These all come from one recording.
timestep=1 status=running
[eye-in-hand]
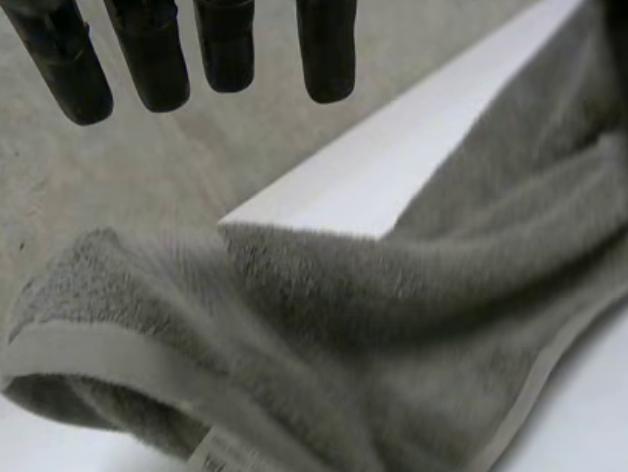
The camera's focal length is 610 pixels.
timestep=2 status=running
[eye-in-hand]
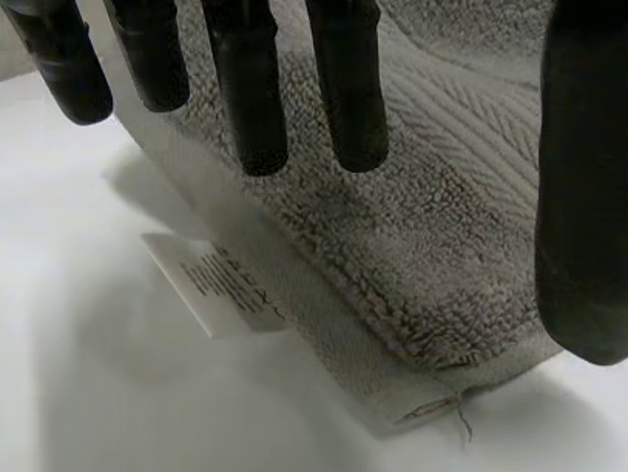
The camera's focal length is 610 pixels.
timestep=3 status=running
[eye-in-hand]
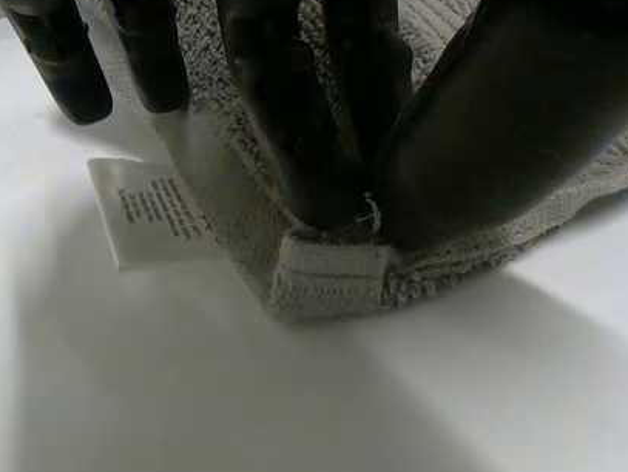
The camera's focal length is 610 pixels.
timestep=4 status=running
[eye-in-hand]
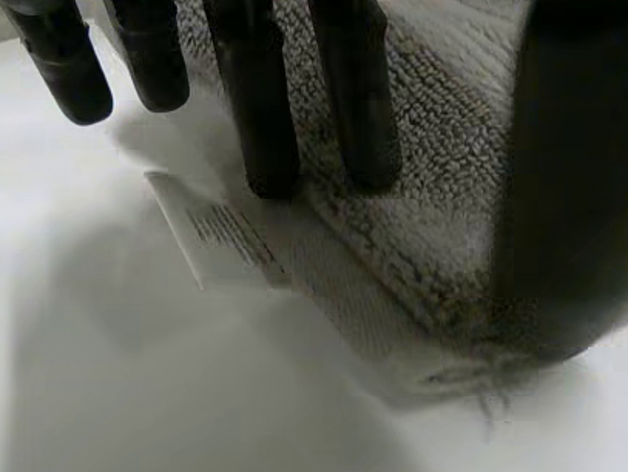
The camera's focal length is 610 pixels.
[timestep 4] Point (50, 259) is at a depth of 17.1 centimeters.
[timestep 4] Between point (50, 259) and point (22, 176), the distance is 7.0 centimeters.
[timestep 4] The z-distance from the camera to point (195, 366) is 12.7 centimeters.
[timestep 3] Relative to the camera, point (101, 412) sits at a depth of 11.1 centimeters.
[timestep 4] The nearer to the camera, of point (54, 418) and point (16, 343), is point (54, 418).
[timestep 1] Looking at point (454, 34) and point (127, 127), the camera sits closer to point (127, 127).
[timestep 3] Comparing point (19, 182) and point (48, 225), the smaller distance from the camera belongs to point (48, 225).
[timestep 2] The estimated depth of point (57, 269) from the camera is 20.5 centimeters.
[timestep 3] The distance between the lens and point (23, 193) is 18.7 centimeters.
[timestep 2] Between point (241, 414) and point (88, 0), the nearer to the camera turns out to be point (241, 414).
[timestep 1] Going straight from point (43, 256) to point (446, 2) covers 64.1 centimeters.
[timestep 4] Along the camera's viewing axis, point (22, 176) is 22.6 centimeters out.
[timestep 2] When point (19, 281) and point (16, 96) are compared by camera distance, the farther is point (16, 96).
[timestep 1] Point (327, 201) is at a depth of 61.3 centimeters.
